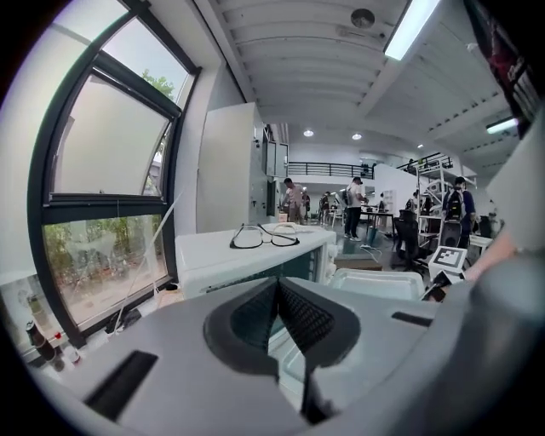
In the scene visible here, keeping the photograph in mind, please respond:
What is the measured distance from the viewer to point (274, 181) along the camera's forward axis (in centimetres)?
143.7

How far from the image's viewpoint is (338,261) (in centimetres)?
194.7

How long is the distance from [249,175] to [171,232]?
0.81m

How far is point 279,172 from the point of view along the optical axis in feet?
4.60

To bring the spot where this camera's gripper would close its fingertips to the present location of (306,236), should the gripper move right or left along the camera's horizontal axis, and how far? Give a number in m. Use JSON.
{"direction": "right", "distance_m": 0.079}

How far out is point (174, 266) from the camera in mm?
916

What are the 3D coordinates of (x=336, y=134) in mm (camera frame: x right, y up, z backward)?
(2533, 3257, -4439)

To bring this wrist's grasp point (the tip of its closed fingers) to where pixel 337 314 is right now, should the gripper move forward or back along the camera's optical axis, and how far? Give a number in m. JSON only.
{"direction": "back", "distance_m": 0.059}

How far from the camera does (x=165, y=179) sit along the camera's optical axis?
0.82 m

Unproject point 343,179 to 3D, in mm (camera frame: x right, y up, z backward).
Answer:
(2652, 1370, -4500)

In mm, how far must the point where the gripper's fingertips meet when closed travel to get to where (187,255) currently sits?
173

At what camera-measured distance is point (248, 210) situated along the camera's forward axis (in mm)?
814

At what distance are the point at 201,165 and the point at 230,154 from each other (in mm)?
246

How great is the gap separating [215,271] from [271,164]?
1.36 m

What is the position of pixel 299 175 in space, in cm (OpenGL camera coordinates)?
(95.5, 150.4, -477.7)

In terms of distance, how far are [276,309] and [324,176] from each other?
511.4cm

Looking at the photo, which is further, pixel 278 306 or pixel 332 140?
pixel 332 140

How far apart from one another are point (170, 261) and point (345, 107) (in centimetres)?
320.7

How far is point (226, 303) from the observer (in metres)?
0.06

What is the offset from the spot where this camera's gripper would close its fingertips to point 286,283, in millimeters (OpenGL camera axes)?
(1, -1, 16)

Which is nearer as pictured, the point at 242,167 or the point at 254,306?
the point at 254,306

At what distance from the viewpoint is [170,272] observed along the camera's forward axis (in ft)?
3.00

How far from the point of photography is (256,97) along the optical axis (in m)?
1.70

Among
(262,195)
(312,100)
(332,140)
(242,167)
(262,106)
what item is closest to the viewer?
(242,167)

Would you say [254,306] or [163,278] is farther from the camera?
[163,278]

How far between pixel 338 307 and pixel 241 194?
81.7 centimetres

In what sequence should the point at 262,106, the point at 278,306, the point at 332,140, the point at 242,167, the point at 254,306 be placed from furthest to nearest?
the point at 332,140, the point at 262,106, the point at 242,167, the point at 278,306, the point at 254,306
